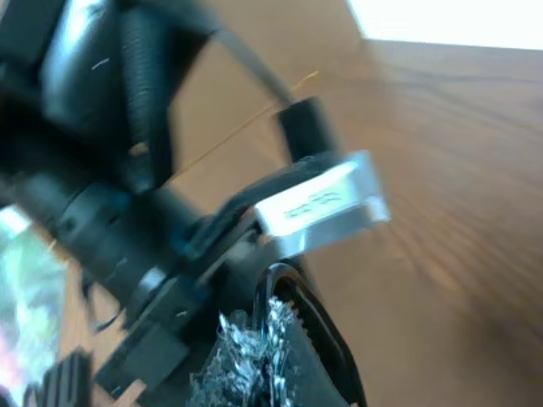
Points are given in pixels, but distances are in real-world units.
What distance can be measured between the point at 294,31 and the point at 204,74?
204 millimetres

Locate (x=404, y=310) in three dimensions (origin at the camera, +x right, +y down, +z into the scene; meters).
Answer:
(0.118, 0.095, 0.392)

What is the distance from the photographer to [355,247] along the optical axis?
48.2cm

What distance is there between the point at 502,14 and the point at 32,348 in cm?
108.1

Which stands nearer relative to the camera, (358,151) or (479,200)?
(479,200)

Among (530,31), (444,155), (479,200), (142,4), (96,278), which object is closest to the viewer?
(142,4)

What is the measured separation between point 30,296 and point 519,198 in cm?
91.7

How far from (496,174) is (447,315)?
175 millimetres

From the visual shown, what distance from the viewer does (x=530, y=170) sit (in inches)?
17.25

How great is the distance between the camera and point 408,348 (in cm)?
36.3

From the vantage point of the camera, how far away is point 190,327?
154mm

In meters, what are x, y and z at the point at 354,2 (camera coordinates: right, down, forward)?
(0.170, -0.415, 0.890)

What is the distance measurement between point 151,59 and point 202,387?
0.385 ft

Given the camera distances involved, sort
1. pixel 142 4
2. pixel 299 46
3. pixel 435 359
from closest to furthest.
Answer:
pixel 142 4 < pixel 435 359 < pixel 299 46

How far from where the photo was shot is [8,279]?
0.88m

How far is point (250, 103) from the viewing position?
2.956 ft

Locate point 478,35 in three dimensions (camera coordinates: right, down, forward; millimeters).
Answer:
(310, -253, 657)

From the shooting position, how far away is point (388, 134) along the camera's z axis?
614 mm

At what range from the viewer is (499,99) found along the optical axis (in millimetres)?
546

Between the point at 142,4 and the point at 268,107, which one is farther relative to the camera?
the point at 268,107

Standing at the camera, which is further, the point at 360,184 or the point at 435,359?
the point at 435,359

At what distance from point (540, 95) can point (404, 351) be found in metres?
0.35

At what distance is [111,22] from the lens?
141 mm
